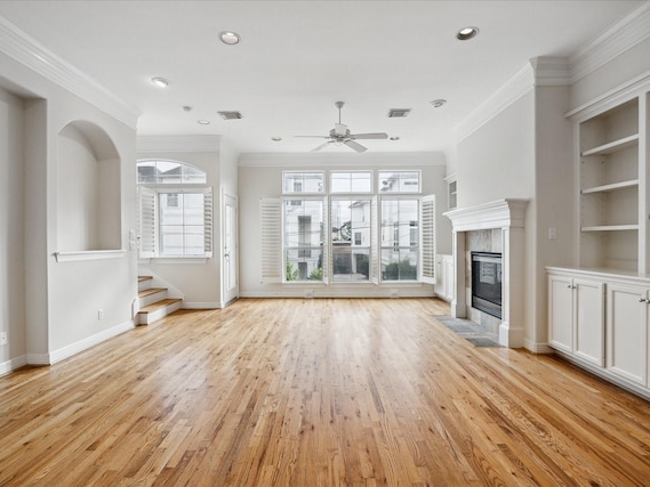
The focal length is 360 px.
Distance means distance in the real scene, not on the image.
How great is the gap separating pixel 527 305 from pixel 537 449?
7.24 ft

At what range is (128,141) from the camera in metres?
4.68

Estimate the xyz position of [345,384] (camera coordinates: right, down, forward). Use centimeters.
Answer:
(16, 113, 284)

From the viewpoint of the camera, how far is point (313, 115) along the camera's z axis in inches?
196

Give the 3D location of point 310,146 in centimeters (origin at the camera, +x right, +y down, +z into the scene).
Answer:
(-29, -180, 659)

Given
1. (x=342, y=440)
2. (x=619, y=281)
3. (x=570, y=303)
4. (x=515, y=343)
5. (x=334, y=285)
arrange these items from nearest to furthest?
(x=342, y=440), (x=619, y=281), (x=570, y=303), (x=515, y=343), (x=334, y=285)

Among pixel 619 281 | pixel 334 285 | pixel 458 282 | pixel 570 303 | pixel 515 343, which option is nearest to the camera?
pixel 619 281

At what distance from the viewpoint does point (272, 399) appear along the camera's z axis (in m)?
2.56

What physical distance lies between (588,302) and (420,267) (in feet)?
13.4

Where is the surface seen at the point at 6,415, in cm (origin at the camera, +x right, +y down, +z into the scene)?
(-211, 114, 229)

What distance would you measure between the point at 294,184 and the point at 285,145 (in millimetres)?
964

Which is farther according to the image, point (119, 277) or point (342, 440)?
point (119, 277)

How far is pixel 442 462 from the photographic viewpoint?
6.02 feet

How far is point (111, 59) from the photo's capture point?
11.3 feet

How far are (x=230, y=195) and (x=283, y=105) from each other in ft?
8.20

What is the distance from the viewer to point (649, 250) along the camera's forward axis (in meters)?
2.83

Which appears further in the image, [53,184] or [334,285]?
[334,285]

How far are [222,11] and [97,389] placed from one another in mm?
3097

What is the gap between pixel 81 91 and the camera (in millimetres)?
3753

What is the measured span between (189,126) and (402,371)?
4.65 m

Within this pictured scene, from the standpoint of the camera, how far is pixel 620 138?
3.38m

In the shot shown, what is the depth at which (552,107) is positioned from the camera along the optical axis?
368cm

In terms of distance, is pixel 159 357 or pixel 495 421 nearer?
pixel 495 421
